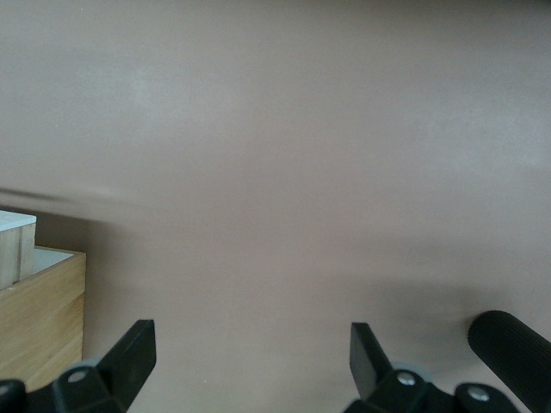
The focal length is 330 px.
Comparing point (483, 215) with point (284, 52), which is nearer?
point (284, 52)

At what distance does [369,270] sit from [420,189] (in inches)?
6.50

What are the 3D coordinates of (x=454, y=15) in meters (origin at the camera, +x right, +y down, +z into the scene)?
(0.277, -0.302, 0.518)

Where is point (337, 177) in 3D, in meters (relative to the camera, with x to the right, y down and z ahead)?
(0.100, -0.051, 0.564)

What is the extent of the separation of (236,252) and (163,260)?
0.435 feet

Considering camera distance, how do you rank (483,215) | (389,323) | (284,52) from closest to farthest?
(284,52), (483,215), (389,323)

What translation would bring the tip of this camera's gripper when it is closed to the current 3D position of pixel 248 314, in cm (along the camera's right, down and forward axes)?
(-4.3, 13.5, 44.5)

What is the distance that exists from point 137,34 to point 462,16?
1.695 ft

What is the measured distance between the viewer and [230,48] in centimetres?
53.2

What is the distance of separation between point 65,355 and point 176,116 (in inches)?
17.87

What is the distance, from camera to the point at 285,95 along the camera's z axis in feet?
1.780

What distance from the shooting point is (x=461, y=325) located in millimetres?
606

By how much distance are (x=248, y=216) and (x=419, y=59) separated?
379 mm

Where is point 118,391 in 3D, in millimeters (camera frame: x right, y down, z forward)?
(-56, 65, 117)

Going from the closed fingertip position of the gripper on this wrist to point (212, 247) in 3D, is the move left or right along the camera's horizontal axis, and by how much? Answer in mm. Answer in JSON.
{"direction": "left", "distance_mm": 105}

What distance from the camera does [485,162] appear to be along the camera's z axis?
55.5cm

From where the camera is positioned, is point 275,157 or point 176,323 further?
point 176,323

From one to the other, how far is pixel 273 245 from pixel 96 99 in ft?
1.262

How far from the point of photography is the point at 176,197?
574 mm

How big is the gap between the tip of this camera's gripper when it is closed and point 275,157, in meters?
0.422

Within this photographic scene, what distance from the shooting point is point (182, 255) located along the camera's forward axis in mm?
592

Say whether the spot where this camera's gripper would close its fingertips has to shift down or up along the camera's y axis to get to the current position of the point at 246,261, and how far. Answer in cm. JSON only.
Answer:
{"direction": "down", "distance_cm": 3.6}

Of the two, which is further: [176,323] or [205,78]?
[176,323]

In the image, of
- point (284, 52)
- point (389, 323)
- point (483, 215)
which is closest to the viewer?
point (284, 52)

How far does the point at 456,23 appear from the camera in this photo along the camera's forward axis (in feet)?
1.704

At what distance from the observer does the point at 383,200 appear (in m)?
0.569

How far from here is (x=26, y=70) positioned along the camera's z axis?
0.543 metres
